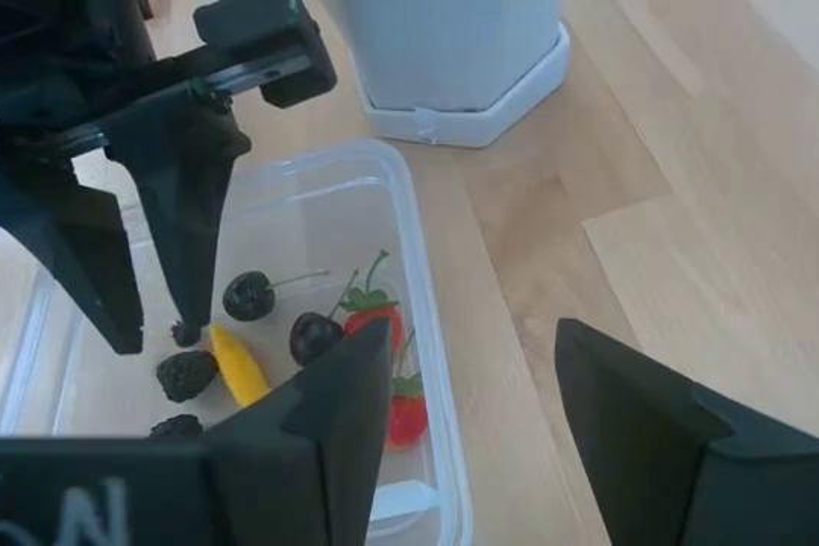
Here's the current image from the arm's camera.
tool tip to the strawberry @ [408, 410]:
0.097m
